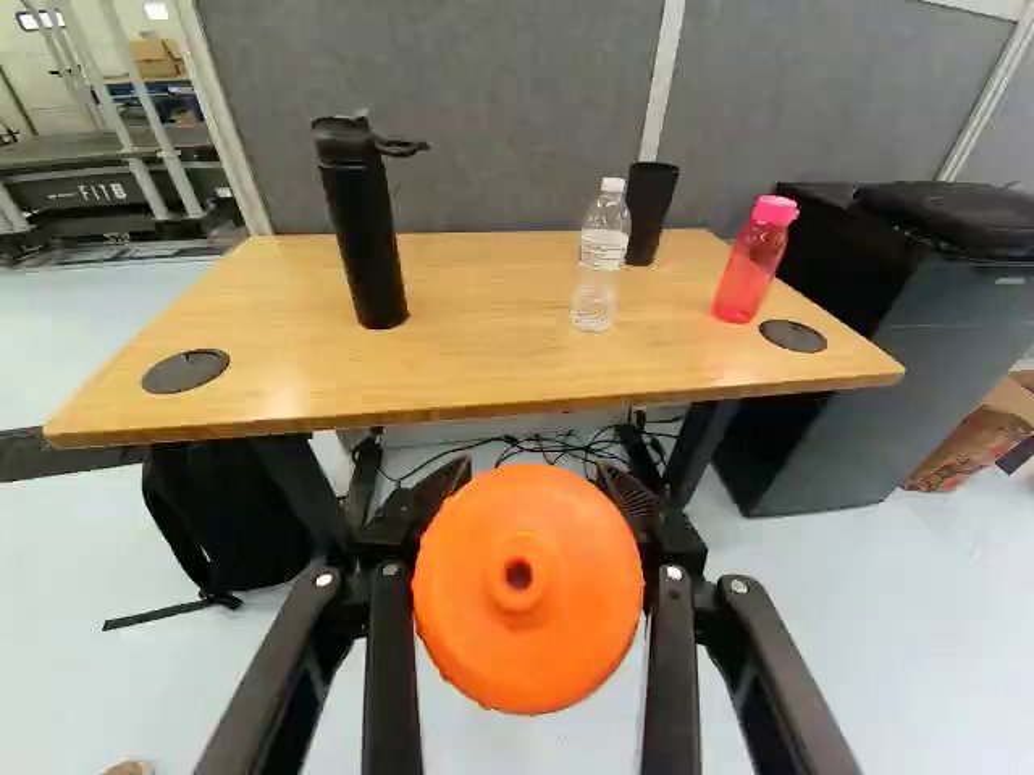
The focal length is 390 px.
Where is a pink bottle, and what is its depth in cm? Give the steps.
Location: (760, 246)
Edge pixels: (732, 250), (776, 267)
Apparent size = √((776 − 732)² + (267 − 250)²) = 47 px
Actual size ≈ 6.5 cm
Distance = focal length × actual size ÷ apparent size = 390 × 6.5 ÷ 47 = 53.9 cm
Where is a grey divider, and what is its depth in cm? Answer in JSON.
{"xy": [522, 92], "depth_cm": 77.3}
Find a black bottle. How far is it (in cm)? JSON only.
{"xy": [349, 152], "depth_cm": 42.5}
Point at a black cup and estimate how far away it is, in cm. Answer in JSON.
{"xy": [651, 178], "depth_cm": 66.6}
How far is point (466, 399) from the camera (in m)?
0.460
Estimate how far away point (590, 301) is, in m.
0.554
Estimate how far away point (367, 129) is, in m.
0.435
